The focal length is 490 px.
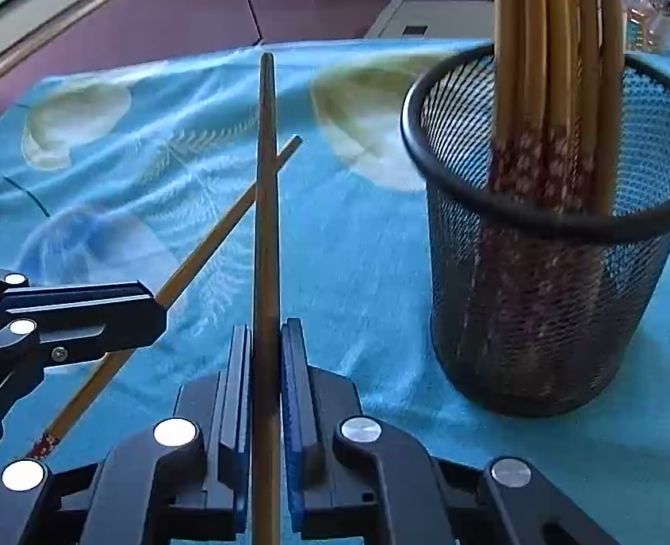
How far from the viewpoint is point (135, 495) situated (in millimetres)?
63

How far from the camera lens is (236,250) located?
24.0 cm

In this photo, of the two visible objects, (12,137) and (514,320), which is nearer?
(514,320)

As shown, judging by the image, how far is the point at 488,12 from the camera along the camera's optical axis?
1.961 metres

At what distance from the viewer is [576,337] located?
12.4 cm

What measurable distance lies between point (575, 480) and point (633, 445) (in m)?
0.025

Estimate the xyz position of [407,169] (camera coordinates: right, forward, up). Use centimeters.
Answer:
(4.0, 25.5, 5.4)

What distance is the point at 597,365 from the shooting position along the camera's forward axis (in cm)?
13.8

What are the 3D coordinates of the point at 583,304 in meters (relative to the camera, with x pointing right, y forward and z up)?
(0.063, 0.112, -0.009)

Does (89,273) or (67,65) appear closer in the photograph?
(89,273)

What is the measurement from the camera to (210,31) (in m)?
0.954

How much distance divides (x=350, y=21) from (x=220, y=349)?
175.4cm

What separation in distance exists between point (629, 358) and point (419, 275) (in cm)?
9.8

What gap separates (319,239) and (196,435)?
16.3 centimetres

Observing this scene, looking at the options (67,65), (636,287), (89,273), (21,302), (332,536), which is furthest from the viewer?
(67,65)

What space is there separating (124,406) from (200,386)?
0.385 ft

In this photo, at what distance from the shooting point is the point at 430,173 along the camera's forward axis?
10.8 cm

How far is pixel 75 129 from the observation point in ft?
1.209

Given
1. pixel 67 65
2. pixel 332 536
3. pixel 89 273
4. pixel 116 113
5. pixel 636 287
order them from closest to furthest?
pixel 332 536, pixel 636 287, pixel 89 273, pixel 116 113, pixel 67 65

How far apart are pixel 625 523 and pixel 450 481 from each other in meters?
0.103

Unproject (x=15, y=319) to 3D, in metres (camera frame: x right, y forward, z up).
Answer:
(-0.093, 0.121, -0.016)

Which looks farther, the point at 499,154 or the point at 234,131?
the point at 234,131

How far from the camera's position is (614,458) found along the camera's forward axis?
0.464 ft
